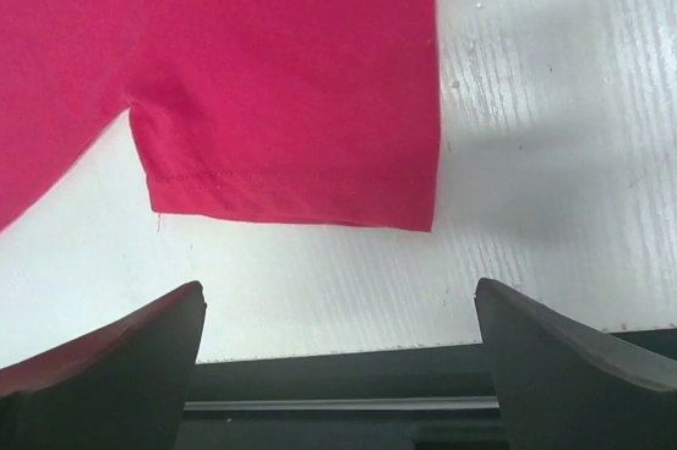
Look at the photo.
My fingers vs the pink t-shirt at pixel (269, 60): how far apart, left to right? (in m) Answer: left by 0.031
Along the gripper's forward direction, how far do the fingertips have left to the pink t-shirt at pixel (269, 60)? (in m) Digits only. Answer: 0.109
